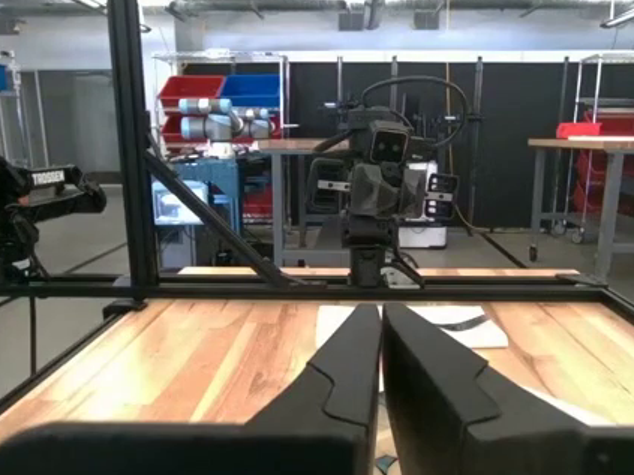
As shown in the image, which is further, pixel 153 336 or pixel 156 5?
pixel 156 5

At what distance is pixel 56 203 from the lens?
809mm

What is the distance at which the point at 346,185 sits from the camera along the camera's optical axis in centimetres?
59.4

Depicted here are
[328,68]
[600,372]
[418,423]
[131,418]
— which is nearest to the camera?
[418,423]

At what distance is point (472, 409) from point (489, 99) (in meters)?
4.557

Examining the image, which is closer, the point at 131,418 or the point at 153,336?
the point at 131,418

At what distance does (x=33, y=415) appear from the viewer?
462mm

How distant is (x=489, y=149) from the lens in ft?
13.915

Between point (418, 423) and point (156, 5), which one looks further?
point (156, 5)

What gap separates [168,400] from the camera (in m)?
0.487

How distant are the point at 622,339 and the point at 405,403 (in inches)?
25.72

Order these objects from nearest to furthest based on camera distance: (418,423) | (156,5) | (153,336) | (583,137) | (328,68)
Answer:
(418,423), (153,336), (583,137), (328,68), (156,5)

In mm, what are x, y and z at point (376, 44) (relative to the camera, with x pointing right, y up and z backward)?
(610, 1957, -4915)

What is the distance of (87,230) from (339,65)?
2.716 m

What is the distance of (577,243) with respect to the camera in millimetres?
3888

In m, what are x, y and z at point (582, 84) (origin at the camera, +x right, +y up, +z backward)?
(2.274, 1.310, -4.086)

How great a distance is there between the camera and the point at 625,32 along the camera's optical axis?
459.9 cm

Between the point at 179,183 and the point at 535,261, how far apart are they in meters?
3.223

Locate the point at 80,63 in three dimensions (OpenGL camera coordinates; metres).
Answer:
(-2.368, 1.740, -4.923)

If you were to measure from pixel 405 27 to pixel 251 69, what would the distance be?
5.570 feet

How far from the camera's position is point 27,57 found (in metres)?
4.928

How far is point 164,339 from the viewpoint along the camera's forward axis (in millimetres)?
631

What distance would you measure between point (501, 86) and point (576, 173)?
1006mm
